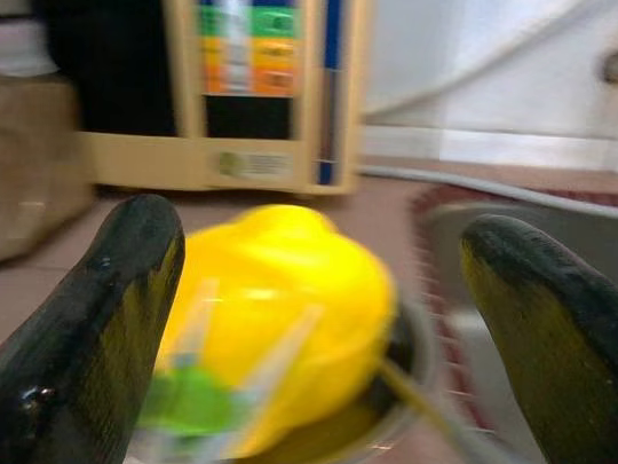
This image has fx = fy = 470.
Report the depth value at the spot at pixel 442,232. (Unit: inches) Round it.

About 16 in

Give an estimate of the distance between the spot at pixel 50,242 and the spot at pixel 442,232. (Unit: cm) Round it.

About 32 cm

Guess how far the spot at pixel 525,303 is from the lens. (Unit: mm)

About 80 mm

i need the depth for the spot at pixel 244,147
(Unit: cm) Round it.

About 34 cm

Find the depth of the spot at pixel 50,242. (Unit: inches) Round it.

About 12 in

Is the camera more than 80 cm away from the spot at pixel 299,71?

No

